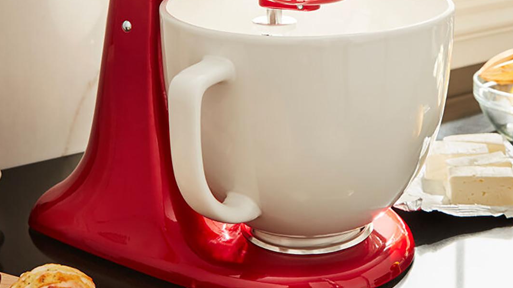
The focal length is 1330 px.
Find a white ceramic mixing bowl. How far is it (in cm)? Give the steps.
Position in the image: (303, 106)
Endpoints: (172, 141), (448, 70)
Apparent size = sqrt((448 - 172)**2 + (141 - 70)**2) = 285 px
True size ~ 20.7 cm
Depth = focal length * true size / apparent size = 1330 * 20.7 / 285 = 96.6 cm
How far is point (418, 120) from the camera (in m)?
0.977
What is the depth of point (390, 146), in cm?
96.8
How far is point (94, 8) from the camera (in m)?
1.279
